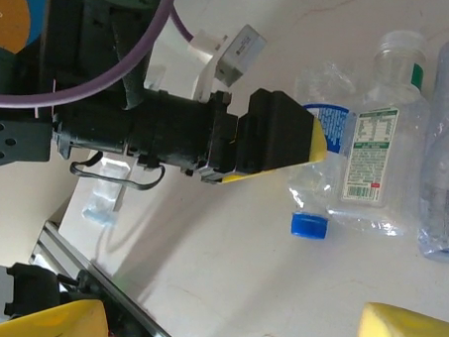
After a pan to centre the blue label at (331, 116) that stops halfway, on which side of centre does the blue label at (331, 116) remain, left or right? right
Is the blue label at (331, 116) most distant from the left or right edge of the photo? left
